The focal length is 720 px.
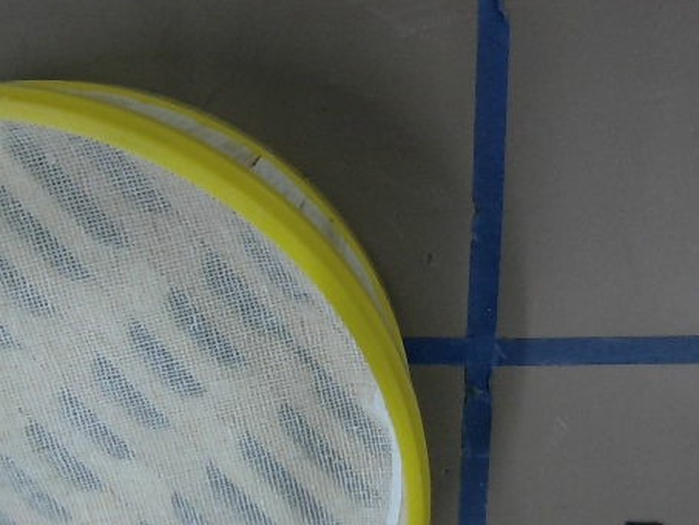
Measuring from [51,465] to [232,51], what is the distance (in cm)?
13.9

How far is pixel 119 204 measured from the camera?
0.203m

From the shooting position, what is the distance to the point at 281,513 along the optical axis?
8.94 inches

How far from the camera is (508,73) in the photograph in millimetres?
220

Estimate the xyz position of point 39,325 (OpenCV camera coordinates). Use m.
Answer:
(-0.092, 0.018, 0.211)

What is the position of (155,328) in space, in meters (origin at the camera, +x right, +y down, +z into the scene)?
(-0.058, 0.019, 0.212)

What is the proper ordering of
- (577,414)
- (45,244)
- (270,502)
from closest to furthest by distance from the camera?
(45,244) → (270,502) → (577,414)

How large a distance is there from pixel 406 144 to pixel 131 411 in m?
0.118

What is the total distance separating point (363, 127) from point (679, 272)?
114 millimetres

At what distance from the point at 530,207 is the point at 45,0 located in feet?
0.523

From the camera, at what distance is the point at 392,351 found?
179 mm

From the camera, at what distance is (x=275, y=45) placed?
0.217m

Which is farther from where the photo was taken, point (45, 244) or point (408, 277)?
point (408, 277)

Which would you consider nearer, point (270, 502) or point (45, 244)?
point (45, 244)

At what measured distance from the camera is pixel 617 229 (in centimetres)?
23.2

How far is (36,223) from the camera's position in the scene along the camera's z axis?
0.669 ft

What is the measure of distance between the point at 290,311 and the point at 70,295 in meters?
0.065

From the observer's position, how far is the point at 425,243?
0.760 feet

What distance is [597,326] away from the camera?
0.239 metres

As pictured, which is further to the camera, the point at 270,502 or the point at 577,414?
the point at 577,414

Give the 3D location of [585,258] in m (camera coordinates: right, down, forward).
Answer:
(0.077, -0.001, 0.234)

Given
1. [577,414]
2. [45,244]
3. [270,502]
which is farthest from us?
[577,414]

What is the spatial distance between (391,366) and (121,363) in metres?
0.088
